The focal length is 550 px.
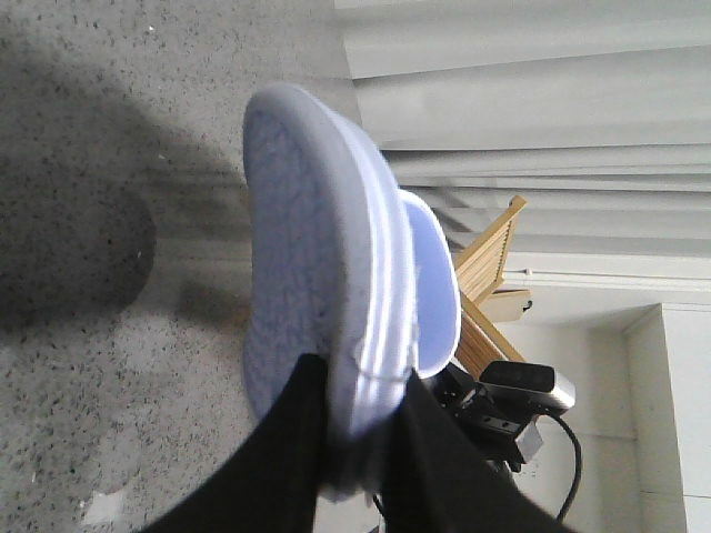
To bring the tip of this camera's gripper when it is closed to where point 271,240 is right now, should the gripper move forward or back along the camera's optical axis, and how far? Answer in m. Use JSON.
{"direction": "forward", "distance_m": 0.040}

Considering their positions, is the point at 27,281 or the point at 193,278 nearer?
the point at 27,281

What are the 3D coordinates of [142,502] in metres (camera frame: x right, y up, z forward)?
(-0.107, -0.129, 0.276)

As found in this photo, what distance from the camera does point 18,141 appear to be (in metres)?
0.189

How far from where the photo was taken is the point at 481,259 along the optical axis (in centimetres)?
107.2

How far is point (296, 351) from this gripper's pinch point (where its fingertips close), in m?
0.026

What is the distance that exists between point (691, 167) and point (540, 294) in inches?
29.46

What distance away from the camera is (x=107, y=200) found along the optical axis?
23.9 centimetres

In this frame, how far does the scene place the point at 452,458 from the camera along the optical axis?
7.9 centimetres

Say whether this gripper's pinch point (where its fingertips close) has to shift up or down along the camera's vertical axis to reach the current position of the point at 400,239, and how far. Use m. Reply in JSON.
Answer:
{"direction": "up", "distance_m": 0.034}

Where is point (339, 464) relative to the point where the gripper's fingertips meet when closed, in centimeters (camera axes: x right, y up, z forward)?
(-0.2, -0.4, -2.5)

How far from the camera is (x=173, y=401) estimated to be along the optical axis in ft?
0.995

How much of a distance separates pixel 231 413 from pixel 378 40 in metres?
0.517

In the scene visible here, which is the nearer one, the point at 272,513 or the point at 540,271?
the point at 272,513

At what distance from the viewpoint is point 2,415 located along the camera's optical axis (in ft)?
0.615

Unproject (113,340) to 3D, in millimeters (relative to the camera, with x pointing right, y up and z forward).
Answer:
(-109, -43, 247)

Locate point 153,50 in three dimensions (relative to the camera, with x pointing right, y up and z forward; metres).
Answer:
(-0.099, 0.095, 0.271)

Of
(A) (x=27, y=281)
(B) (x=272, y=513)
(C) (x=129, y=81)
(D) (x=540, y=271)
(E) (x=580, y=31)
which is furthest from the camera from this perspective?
(D) (x=540, y=271)

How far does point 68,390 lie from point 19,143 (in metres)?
0.097

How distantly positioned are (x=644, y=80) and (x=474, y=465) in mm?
825

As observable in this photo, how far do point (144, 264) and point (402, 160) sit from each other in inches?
31.59

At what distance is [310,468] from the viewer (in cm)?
7.9

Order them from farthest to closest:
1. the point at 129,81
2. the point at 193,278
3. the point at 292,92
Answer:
the point at 193,278
the point at 129,81
the point at 292,92

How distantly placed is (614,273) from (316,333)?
57.61 inches

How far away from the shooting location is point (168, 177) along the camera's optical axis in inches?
11.38

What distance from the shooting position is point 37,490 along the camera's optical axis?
205mm

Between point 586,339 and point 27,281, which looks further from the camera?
point 586,339
